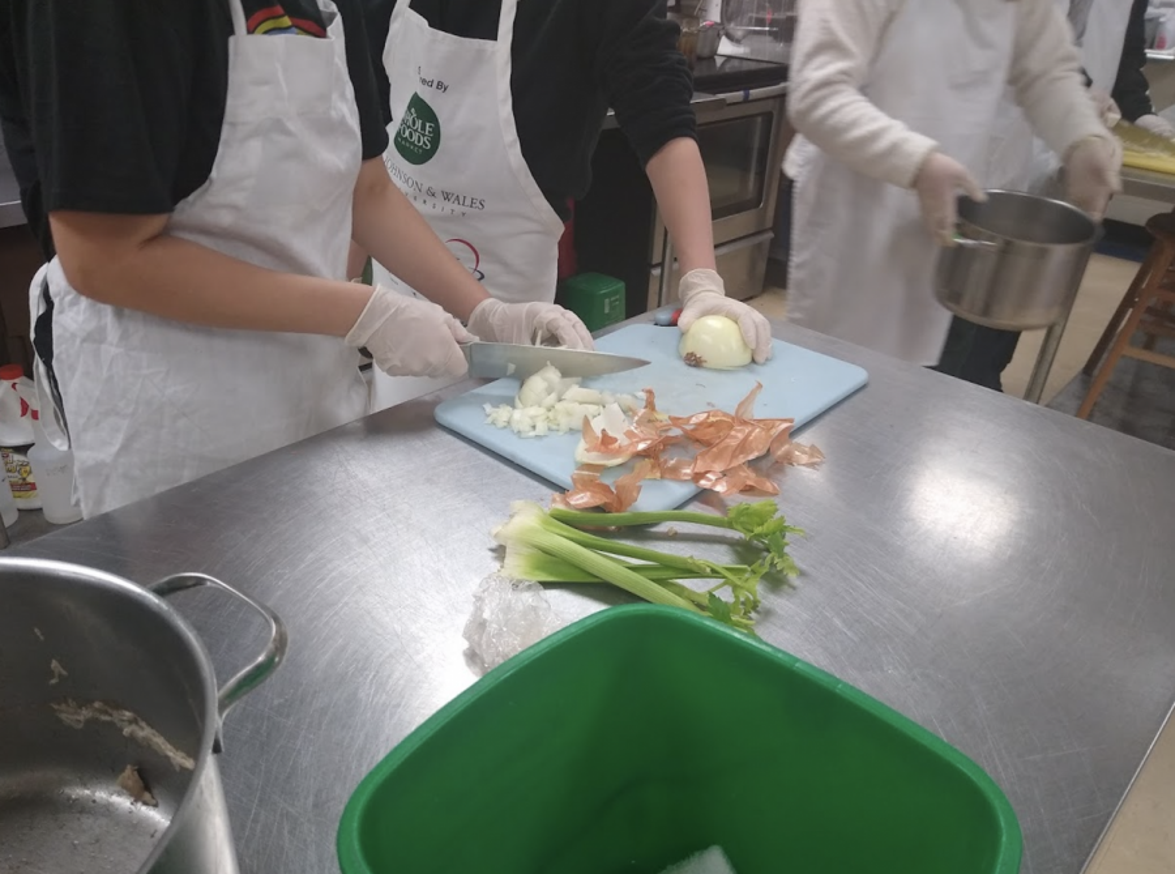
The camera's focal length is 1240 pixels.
Is the stainless steel pot at pixel x=1015, y=260's width under 0.1 metres? Yes or no?

No.

Would a ruler show the latex glove at pixel x=410, y=336 as wider than 0.22 metres? Yes or no?

No.

The latex glove at pixel x=410, y=336 is how far from the stainless steel pot at pixel x=1015, y=260?

It's about 0.86 metres.

